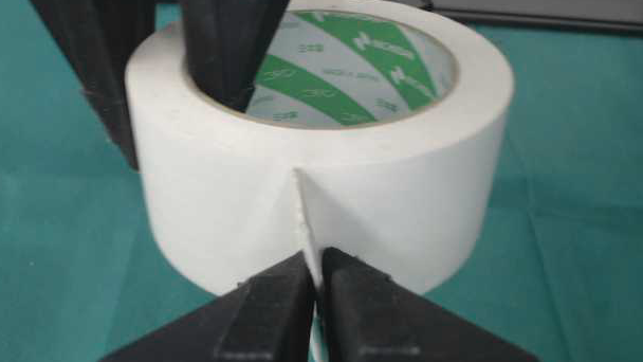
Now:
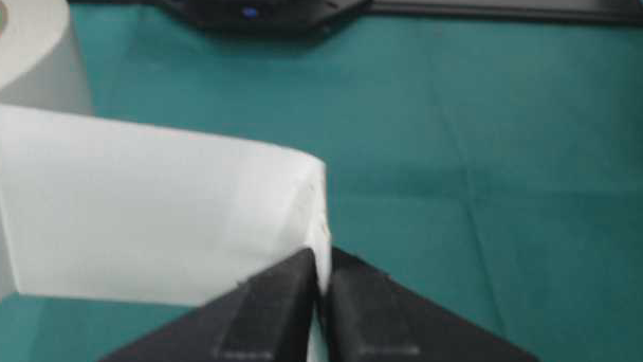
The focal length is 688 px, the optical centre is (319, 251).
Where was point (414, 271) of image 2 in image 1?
[475, 278]
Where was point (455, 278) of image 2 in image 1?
[516, 287]
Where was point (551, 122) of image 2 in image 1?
[612, 135]
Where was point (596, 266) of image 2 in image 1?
out of view
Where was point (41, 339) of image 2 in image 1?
[116, 329]
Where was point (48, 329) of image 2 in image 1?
[122, 320]
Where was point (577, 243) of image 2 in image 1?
[639, 258]
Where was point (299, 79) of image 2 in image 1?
hidden
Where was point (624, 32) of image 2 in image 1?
out of view
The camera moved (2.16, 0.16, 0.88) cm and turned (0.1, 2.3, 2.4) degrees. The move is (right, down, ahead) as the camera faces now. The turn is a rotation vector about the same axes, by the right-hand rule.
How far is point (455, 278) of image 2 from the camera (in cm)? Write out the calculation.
In image 1: (516, 287)
Lens distortion: small
With the camera's turn undone = (516, 287) rotated by (-0.1, -2.3, -2.4) degrees = (488, 280)
Disparity in x = 488 − 455 = 33 px
Pixels from centre = 488 − 319 = 169 px
Depth = (focal length × move right − pixels from centre × move ahead) / disparity = (688 × 2.16 − 169 × 0.88) / 33 = (1486.08 − 148.72) / 33 = 1337.36 / 33 = 40.5 cm
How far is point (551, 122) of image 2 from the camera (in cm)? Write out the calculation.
In image 1: (612, 135)
Lens distortion: small
With the camera's turn undone = (612, 135) rotated by (-0.1, -2.3, -2.4) degrees = (575, 127)
Disparity in x = 575 − 551 = 24 px
Pixels from centre = 575 − 319 = 256 px
Depth = (focal length × move right − pixels from centre × move ahead) / disparity = (688 × 2.16 − 256 × 0.88) / 24 = (1486.08 − 225.28) / 24 = 1260.8 / 24 = 52.5 cm
